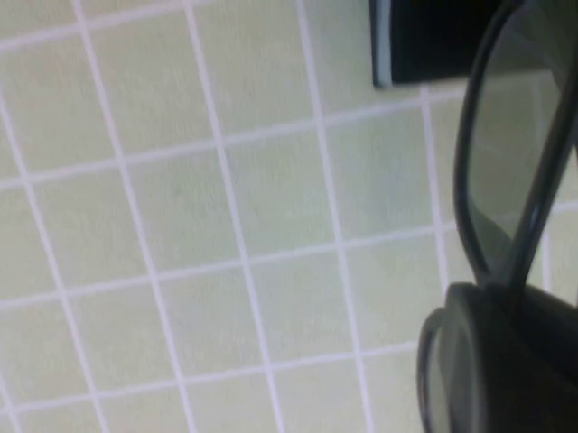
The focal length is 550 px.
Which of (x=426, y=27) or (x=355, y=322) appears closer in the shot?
(x=426, y=27)

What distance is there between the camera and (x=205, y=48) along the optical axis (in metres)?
0.200

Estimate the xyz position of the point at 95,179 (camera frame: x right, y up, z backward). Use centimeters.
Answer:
(-7.7, 1.9, -22.0)

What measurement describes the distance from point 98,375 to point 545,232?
0.200 metres

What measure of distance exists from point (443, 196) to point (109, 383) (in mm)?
166

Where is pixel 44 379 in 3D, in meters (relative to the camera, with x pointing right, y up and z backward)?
(-0.108, -0.068, -0.247)

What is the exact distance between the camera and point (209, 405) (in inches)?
9.78

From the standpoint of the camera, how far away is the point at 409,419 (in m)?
0.247

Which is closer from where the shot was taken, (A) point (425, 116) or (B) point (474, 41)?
(B) point (474, 41)

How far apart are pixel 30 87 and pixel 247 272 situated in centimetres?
11.0

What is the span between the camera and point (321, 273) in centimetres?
22.9

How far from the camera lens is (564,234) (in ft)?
0.731

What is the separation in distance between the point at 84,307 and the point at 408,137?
0.501 feet

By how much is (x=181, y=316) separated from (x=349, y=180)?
9.3cm

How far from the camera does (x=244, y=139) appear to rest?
213 mm

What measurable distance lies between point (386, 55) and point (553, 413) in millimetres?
124

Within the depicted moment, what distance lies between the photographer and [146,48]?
7.89 inches

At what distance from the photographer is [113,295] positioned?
0.235m

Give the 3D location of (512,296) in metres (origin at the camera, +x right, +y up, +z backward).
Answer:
(0.044, -0.013, -0.109)

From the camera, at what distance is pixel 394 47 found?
166mm
